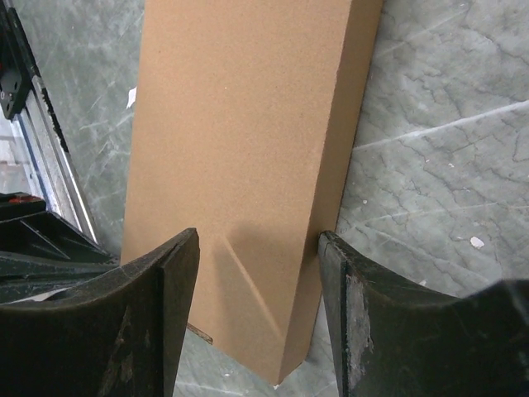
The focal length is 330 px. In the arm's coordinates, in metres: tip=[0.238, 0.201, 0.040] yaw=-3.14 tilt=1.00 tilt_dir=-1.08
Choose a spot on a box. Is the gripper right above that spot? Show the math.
Box: at (250, 87)
Going straight down, the gripper lands at: (265, 232)
Gap right in the image ≈ -0.008 m
Gap up in the image ≈ 0.067 m
Image right, in the arm's axes = (cos(yaw), sin(yaw)) = (cos(-3.14), sin(-3.14)) = (-1.000, -0.002)
Image up, in the arm's axes = (-sin(yaw), cos(yaw)) = (0.002, -1.000)
Move = gap right * image right + gap up * image up = -0.008 * (-1.000, -0.002) + 0.067 * (0.002, -1.000) = (0.008, -0.067) m
New position = tip + move = (0.238, 0.201) + (0.008, -0.067) = (0.246, 0.134) m
Length of the move = sqrt(0.008^2 + (-0.067)^2) = 0.067 m
Lined up (within 0.02 m)? 0.067 >= 0.02, so no
